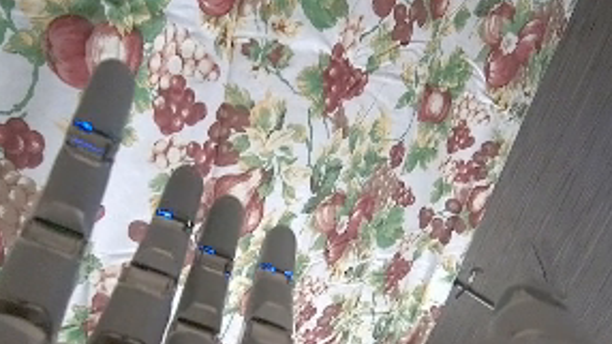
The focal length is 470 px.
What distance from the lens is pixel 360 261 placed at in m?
0.837

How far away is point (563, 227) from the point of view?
197.9cm

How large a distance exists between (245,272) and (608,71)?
1781 mm

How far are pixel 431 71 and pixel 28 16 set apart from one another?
0.560m

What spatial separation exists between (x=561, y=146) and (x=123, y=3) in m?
1.930

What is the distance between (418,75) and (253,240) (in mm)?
343

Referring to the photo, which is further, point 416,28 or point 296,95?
point 416,28

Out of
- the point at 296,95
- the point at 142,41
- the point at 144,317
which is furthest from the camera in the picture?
the point at 296,95

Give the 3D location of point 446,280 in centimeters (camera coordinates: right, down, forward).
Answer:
(30.5, 22.5, 104.1)

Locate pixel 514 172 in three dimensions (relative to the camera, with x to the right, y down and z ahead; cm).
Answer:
(86.0, 1.8, 207.7)

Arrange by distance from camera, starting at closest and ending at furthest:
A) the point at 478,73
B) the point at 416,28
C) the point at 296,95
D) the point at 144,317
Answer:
1. the point at 144,317
2. the point at 296,95
3. the point at 416,28
4. the point at 478,73

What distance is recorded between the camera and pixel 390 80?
74.0 cm

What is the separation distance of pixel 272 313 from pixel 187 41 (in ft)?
1.500

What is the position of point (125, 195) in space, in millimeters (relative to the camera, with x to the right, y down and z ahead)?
(-208, 27, 538)

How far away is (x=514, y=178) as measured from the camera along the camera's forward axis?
6.813 ft

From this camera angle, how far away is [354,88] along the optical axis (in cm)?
70.0

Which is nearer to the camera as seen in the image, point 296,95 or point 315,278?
point 296,95

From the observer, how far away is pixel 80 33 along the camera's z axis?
444 millimetres

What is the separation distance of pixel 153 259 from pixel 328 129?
588 millimetres

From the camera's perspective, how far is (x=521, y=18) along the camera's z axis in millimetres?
876

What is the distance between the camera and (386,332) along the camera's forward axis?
0.975m

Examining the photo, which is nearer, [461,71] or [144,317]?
[144,317]

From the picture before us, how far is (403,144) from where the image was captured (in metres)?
0.800
